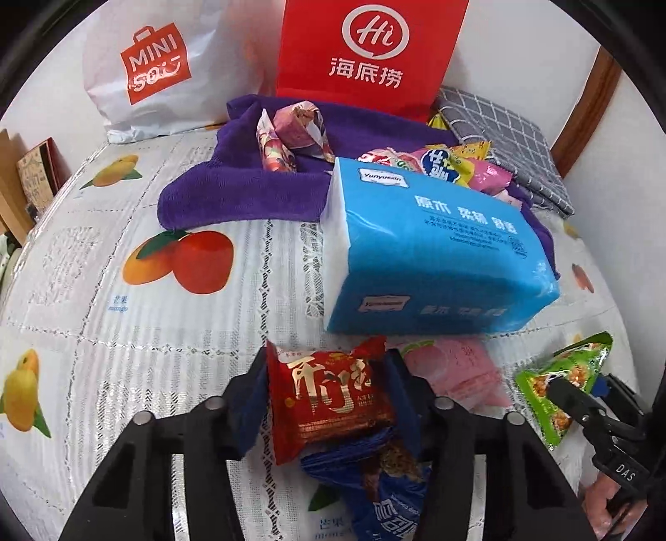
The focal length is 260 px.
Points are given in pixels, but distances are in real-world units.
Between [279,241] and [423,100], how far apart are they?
0.311m

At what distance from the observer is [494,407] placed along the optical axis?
0.414 feet

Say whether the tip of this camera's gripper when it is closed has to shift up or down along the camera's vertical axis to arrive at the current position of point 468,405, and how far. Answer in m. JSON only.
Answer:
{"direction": "down", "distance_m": 0.026}

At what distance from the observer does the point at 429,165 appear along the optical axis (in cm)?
19.6

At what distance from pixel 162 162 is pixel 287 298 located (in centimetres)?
21.6

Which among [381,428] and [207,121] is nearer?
[381,428]

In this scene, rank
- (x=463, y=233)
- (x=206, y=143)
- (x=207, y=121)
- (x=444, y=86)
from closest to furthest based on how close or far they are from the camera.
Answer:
(x=463, y=233) → (x=206, y=143) → (x=207, y=121) → (x=444, y=86)

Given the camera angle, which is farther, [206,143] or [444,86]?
[444,86]

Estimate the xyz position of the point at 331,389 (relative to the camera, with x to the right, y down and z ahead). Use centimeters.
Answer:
(0.2, 4.2, 10.1)

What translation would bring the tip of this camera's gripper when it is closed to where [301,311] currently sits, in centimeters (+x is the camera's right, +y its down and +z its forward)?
(-1.5, -2.2, 1.4)

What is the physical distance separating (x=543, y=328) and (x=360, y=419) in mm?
201

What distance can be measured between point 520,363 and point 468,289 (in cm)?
10.2

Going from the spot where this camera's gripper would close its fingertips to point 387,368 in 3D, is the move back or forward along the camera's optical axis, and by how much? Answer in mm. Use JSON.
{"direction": "back", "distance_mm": 25}

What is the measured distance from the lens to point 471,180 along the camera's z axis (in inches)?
7.48

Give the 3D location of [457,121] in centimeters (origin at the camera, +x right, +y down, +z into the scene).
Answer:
(19.2, -24.9, 28.3)

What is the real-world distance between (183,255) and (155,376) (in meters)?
0.081

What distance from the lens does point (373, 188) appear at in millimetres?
121

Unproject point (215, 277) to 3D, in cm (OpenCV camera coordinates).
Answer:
(-6.9, -0.7, 14.6)

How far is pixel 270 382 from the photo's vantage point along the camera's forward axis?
98mm

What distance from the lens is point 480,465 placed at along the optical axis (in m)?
0.104

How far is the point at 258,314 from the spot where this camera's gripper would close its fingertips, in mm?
44

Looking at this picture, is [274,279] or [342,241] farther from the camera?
[274,279]

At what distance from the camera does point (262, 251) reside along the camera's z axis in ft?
0.535

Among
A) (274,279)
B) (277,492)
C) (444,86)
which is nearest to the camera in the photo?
(277,492)

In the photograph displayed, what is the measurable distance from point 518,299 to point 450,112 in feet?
1.102

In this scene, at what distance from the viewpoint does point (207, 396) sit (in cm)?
10.8

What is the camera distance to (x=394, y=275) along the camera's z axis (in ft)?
0.332
